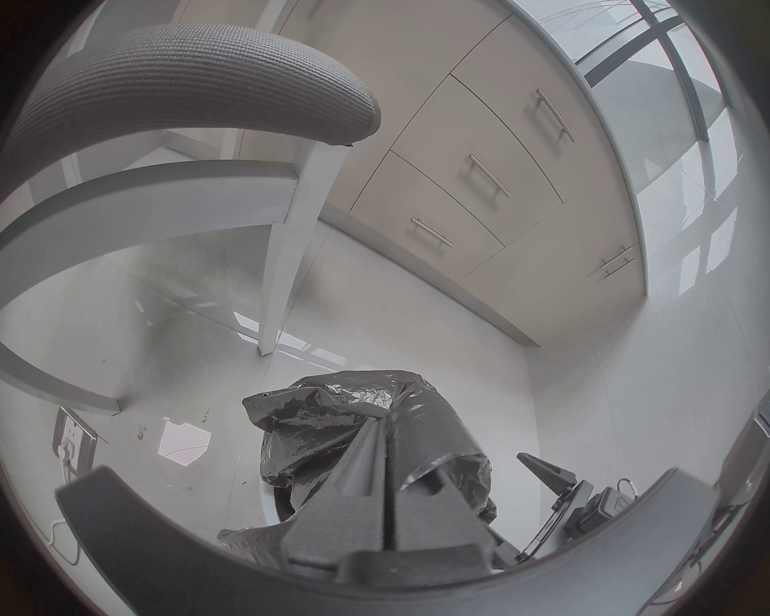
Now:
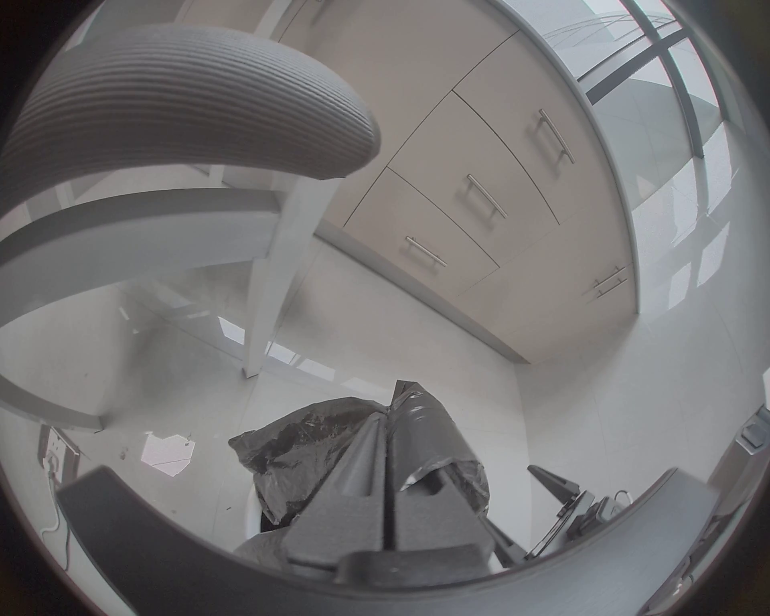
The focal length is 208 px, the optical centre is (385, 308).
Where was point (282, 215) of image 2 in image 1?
[299, 182]
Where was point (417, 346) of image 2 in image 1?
[426, 327]
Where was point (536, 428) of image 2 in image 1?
[545, 411]
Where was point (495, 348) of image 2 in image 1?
[504, 330]
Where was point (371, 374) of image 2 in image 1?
[381, 353]
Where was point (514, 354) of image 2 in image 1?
[523, 337]
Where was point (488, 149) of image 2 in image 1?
[488, 129]
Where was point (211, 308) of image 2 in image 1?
[223, 297]
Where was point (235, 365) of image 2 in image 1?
[250, 344]
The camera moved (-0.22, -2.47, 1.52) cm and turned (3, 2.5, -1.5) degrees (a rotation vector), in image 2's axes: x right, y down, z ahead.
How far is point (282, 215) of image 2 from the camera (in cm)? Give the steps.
Match in image 1: (299, 182)
Lens distortion: too large to triangulate
Depth by eye ~ 9.6 cm
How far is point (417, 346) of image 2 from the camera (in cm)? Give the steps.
Match in image 1: (426, 327)
Lens distortion: small
Without the rotation = (426, 327) rotated by (-3, -2.5, 1.5) degrees = (416, 339)
Parallax in y = 339 - 346 = -7 px, too small to triangulate
Depth by eye ~ 70.3 cm
